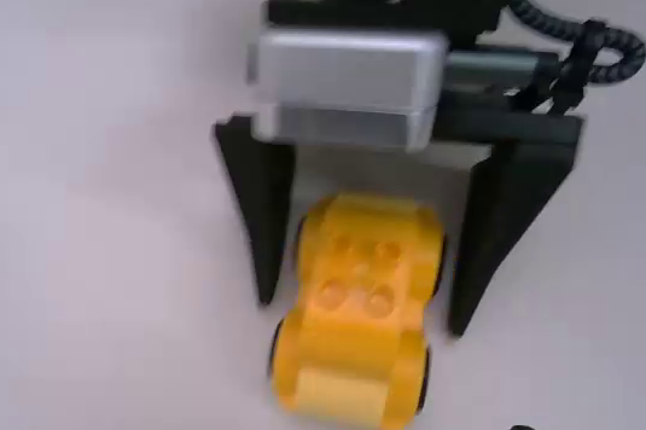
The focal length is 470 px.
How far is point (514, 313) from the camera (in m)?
0.199
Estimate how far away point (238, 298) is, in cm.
22.1
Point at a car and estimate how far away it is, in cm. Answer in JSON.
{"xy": [349, 352], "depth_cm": 16.5}
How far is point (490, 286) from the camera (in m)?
0.204
